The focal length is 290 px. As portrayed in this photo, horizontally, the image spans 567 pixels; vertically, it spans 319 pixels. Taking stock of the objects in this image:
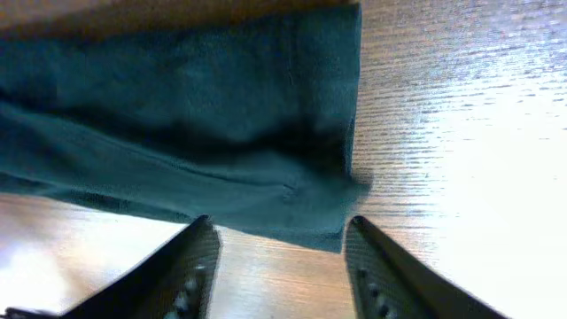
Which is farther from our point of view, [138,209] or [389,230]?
[138,209]

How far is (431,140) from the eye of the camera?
0.412 feet

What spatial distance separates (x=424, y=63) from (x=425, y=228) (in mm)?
94

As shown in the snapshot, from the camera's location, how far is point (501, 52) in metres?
0.099

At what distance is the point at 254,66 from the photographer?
11.8 centimetres

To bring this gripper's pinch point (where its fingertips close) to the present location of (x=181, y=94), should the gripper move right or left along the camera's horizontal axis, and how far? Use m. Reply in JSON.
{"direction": "left", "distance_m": 0.047}

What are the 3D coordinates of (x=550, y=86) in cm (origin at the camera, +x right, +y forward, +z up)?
(9.6, 10.1, 2.6)

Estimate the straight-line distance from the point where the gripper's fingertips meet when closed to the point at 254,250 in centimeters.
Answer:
12.7

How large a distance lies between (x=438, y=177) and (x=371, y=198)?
0.113ft

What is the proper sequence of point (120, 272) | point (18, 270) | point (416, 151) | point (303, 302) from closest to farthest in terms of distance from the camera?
point (416, 151), point (303, 302), point (120, 272), point (18, 270)

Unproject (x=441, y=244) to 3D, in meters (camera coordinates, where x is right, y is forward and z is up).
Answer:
(0.092, 0.163, -0.049)

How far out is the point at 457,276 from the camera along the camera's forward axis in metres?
0.177

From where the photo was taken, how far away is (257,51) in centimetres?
11.4

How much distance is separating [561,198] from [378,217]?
79mm

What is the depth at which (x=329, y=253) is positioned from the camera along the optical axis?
0.195 metres

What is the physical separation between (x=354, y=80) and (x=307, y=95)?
0.020m

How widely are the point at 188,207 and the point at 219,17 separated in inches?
4.69

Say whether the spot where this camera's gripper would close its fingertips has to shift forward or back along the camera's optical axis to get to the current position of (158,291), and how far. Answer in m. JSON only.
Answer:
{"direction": "back", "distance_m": 0.034}

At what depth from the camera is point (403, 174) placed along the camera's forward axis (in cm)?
14.0

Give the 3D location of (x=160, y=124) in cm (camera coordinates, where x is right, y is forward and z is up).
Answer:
(-6.3, 15.0, 1.8)

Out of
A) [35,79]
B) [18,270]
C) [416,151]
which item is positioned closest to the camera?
[416,151]

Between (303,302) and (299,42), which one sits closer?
(299,42)

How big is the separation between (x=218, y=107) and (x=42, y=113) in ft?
0.372

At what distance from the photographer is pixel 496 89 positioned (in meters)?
0.106

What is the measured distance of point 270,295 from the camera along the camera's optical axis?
255mm

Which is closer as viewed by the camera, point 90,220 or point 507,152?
point 507,152

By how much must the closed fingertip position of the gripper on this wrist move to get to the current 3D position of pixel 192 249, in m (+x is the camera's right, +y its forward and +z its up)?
(-0.024, -0.017, 0.010)
